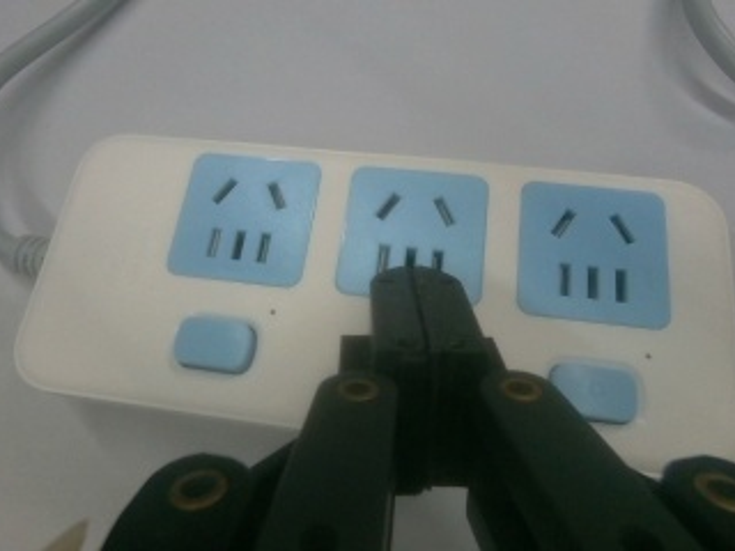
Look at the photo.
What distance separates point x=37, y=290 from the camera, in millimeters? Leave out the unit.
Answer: 123
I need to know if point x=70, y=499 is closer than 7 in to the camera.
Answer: yes
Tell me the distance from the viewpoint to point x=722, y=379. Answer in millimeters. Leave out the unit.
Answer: 107
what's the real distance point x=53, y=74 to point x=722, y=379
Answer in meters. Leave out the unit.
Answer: 0.227
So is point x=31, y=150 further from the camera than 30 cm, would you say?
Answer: no
